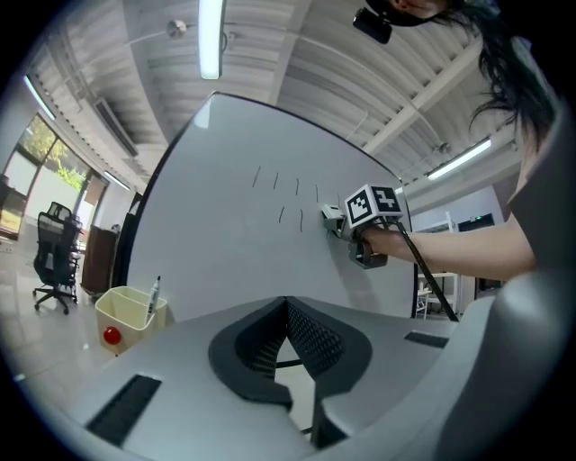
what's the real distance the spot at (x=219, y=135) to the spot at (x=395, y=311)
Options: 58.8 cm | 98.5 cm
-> 98.5 cm
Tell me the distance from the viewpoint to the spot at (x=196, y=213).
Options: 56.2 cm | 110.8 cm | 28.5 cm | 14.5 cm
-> 28.5 cm
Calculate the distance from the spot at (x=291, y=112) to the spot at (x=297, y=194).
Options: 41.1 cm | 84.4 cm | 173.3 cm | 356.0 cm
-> 41.1 cm
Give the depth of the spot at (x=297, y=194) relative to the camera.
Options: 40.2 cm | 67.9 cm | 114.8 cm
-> 40.2 cm
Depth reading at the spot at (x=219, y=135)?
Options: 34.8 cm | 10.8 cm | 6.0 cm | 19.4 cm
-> 34.8 cm
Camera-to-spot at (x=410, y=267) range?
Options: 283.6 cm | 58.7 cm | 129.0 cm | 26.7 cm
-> 58.7 cm
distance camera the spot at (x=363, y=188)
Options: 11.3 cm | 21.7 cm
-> 21.7 cm
